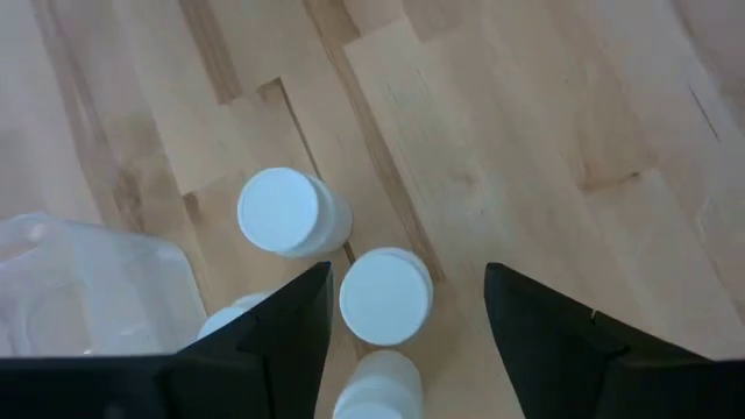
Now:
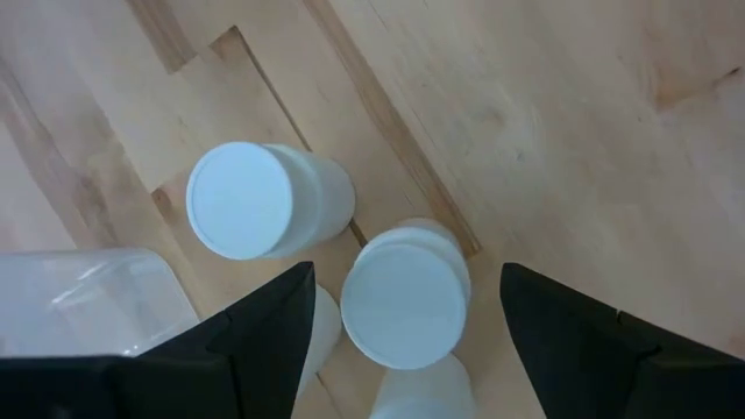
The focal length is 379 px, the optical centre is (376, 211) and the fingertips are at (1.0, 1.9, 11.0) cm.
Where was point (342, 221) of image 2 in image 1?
[341, 239]
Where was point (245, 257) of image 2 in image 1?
[275, 249]
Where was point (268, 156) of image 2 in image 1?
[305, 181]
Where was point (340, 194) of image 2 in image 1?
[343, 219]
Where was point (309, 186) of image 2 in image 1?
[327, 207]
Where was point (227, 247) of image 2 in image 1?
[262, 239]
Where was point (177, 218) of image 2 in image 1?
[202, 219]
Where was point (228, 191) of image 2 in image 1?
[272, 201]
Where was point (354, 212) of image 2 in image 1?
[349, 234]
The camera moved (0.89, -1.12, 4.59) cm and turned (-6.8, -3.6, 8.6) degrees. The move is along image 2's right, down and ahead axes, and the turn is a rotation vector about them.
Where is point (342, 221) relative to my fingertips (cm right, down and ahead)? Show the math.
Match in image 1: (341, 239)
Lens distortion: small
With the camera's turn undone = (341, 239) rotated by (6.8, 3.6, -8.6) degrees = (366, 197)
Disparity in x = 366 − 342 = 24 px
Pixels from centre = 366 − 376 = -10 px
Depth = (focal length × move right − pixels from centre × move ahead) ÷ disparity = (379 × 0.89 − (-10) × 4.59) ÷ 24 = (337.31 − (-45.9)) ÷ 24 = 383.21 ÷ 24 = 16.0 cm
Right of the camera = (x − centre x) × depth ÷ focal length = (342 − 376) × 16.0 ÷ 379 = -1.4 cm
Down from the camera = (y − centre y) × depth ÷ focal length = (221 − 211) × 16.0 ÷ 379 = 0.4 cm
Offset = (right, down, depth) − fingertips = (-1.4, 0.4, 16.0) − (1.0, 1.9, 11.0) = (-2.4, -1.5, 5.0) cm
Between the fingers? no
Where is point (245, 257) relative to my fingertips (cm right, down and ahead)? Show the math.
Match in image 1: (275, 249)
Lens distortion: small
With the camera's turn undone = (275, 249) rotated by (6.8, 3.6, -8.6) degrees = (304, 216)
Disparity in x = 304 − 245 = 59 px
Pixels from centre = 304 − 376 = -72 px
Depth = (focal length × move right − pixels from centre × move ahead) ÷ disparity = (379 × 0.89 − (-72) × 4.59) ÷ 59 = (337.31 − (-330.48)) ÷ 59 = 667.79 ÷ 59 = 11.3 cm
Right of the camera = (x − centre x) × depth ÷ focal length = (245 − 376) × 11.3 ÷ 379 = -3.9 cm
Down from the camera = (y − centre y) × depth ÷ focal length = (257 − 211) × 11.3 ÷ 379 = 1.4 cm
Offset = (right, down, depth) − fingertips = (-3.9, 1.4, 11.3) − (1.0, 1.9, 11.0) = (-4.9, -0.5, 0.3) cm
Between the fingers? maybe
